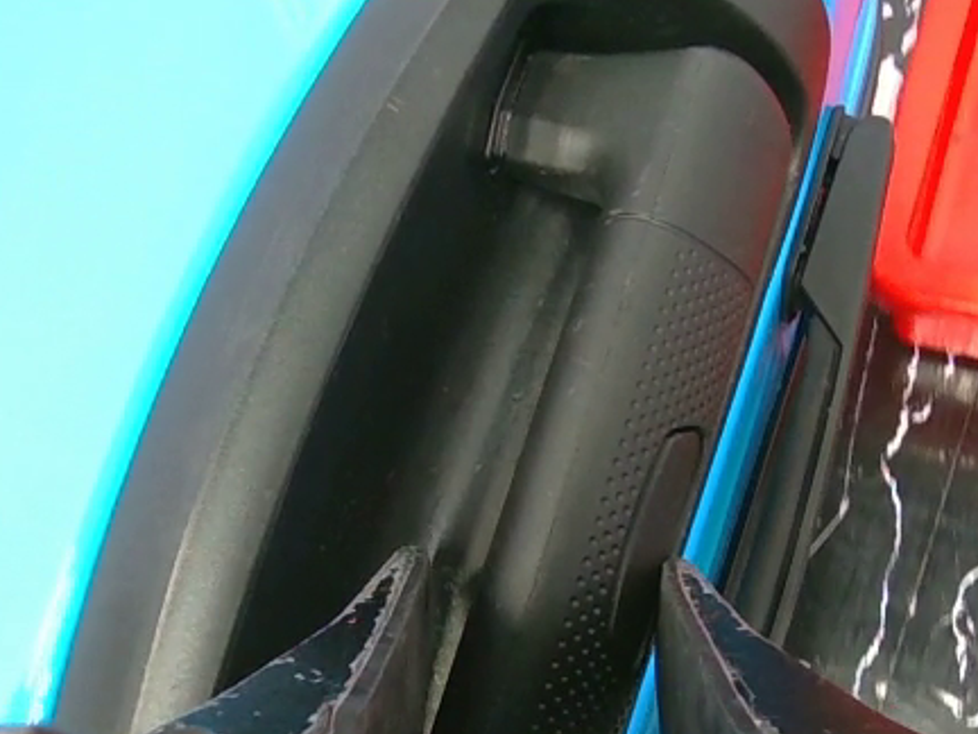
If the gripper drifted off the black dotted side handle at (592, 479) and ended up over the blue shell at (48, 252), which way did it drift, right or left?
Left
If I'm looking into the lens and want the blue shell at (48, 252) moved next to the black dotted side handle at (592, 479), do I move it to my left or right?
Left
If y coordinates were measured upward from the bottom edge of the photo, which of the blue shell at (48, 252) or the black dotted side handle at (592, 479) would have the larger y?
The blue shell
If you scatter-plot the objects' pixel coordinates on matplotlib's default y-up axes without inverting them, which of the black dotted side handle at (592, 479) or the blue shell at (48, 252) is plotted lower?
The blue shell
